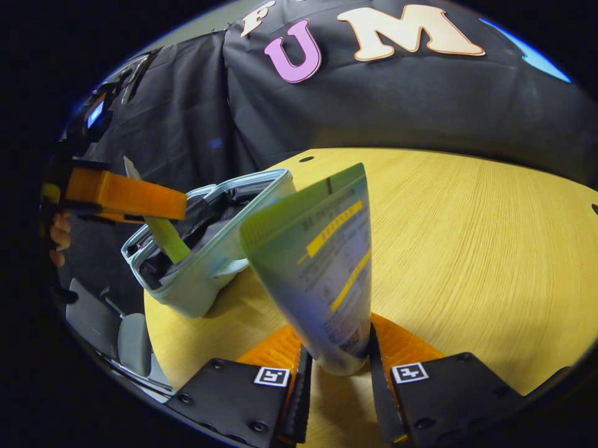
Depth estimate for point (180, 169), please. Answer in a sentence. Answer: Its depth is about 0.812 m.
Point (292, 121) or point (194, 277), farther from camera? Tell me briefly. Answer: point (292, 121)
Estimate depth: point (500, 285). Answer in a sentence. Answer: The camera is 0.104 m from point (500, 285).
Between point (240, 314) and point (390, 109), what's closest to the camera? Tell me briefly. Answer: Point (240, 314), it seems.
Report the depth value at point (223, 203). Answer in a sentence. Answer: Its depth is about 0.447 m.
If I drew a straight line from point (240, 314) to point (292, 121), how long would it be? Tell me briefly. Answer: Estimated: 0.743 m.
